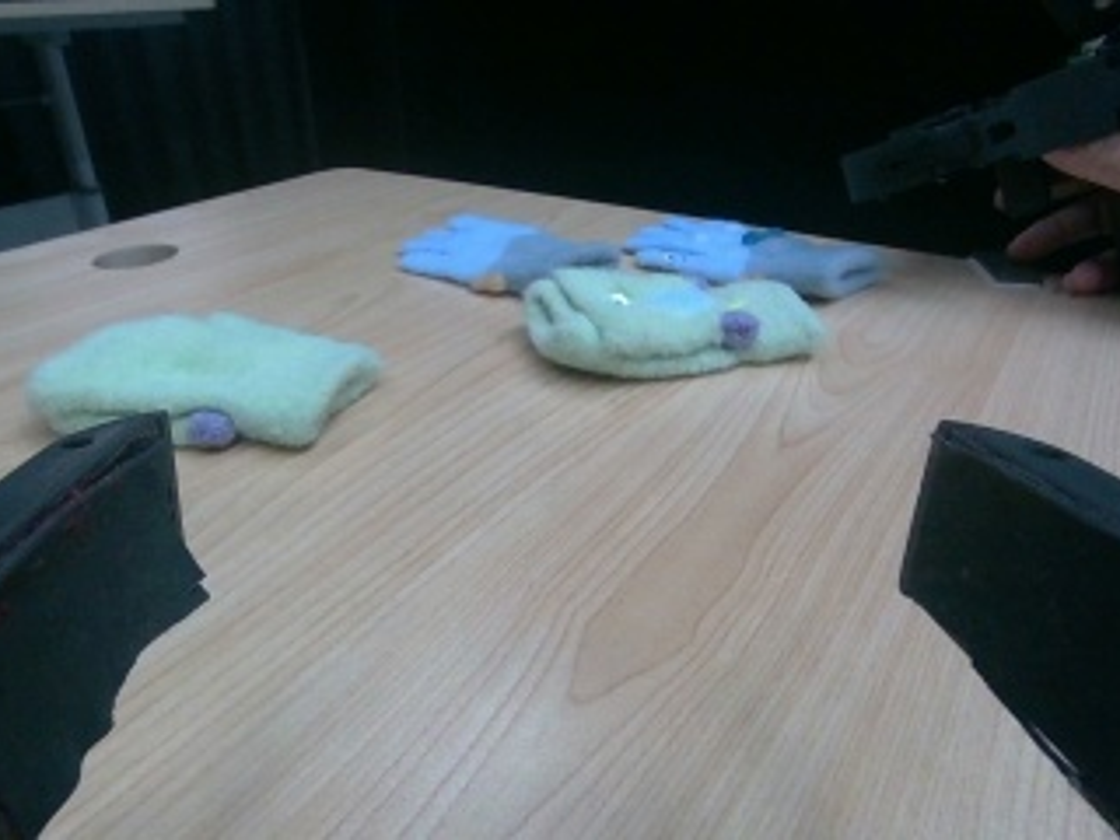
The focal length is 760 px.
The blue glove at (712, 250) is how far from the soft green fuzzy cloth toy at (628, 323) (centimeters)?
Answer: About 14.2 cm, straight-line.
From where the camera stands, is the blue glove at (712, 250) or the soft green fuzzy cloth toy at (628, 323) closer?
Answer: The soft green fuzzy cloth toy is in front.
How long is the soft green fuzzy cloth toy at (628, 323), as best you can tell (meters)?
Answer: Estimated 0.119 m.
